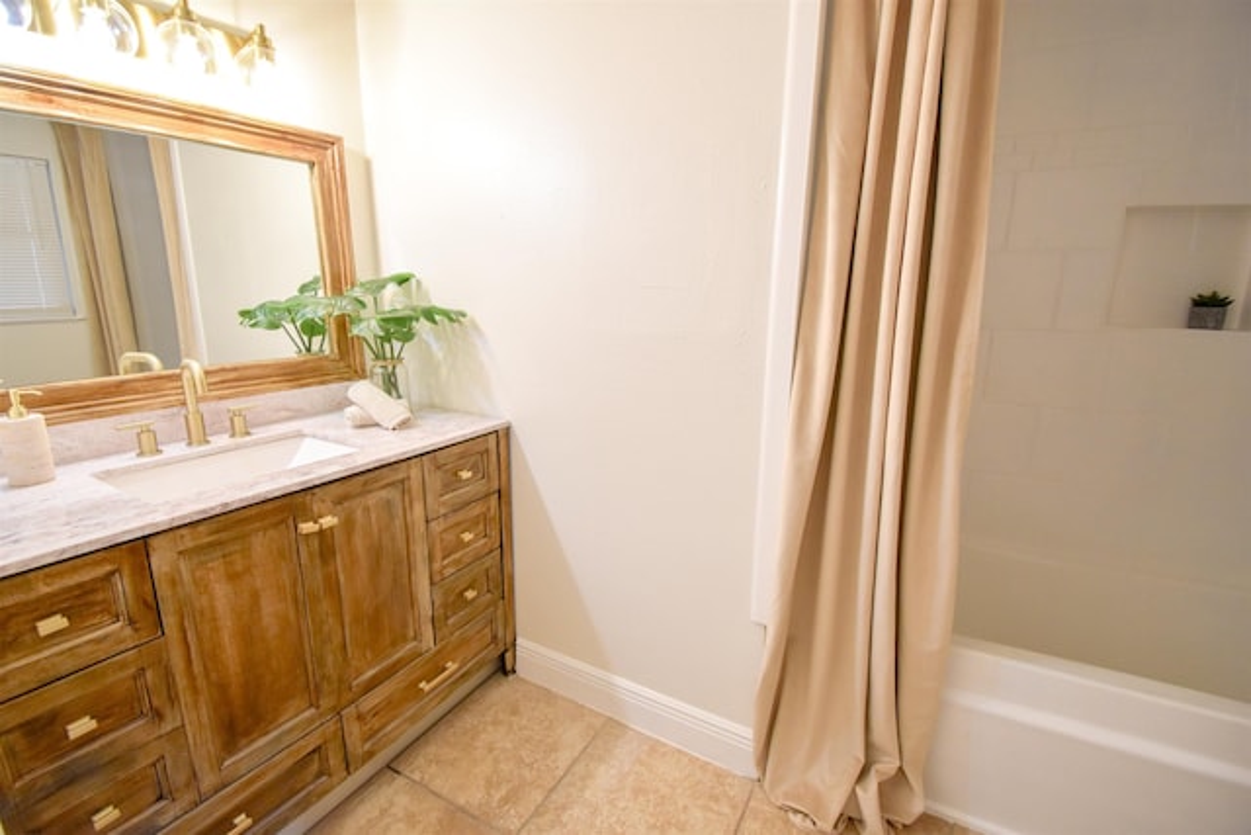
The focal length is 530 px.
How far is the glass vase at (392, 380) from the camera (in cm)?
173.4
